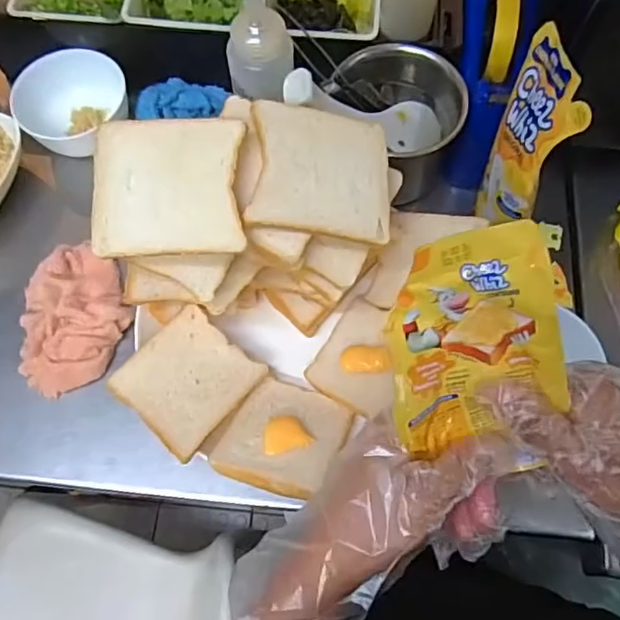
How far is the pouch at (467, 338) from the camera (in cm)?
27.9
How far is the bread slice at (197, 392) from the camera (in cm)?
42.0
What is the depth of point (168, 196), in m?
0.348
